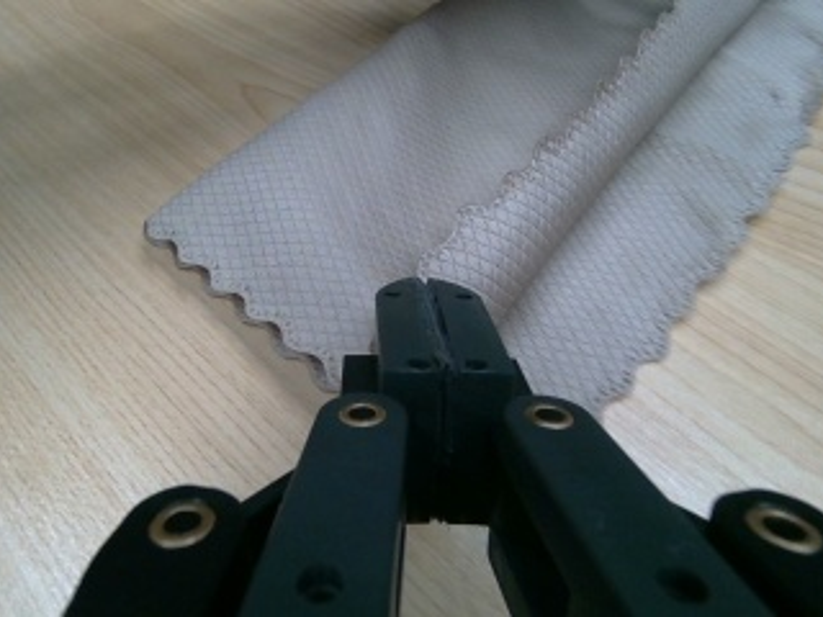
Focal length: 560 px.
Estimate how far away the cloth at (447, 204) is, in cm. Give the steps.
Physical size ≈ 16.4 cm
Endpoints: (168, 204), (762, 204)
Size in the image = 762 - 168 = 594 px
Distance = focal length · physical size / size in the image = 560 · 16.4 / 594 = 15.5 cm
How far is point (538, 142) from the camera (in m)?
0.170
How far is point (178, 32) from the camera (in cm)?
22.2
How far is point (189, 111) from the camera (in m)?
0.192
